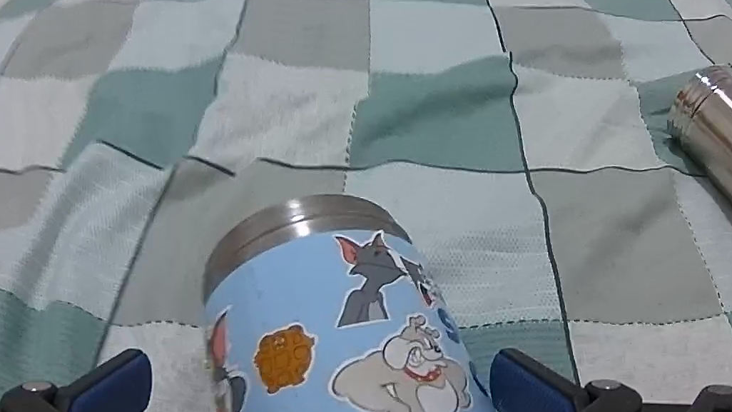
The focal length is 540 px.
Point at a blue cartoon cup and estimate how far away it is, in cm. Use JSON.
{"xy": [346, 392], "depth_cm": 12.7}
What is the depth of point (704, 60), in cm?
35.4
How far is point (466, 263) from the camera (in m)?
0.240
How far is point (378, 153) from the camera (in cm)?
29.4
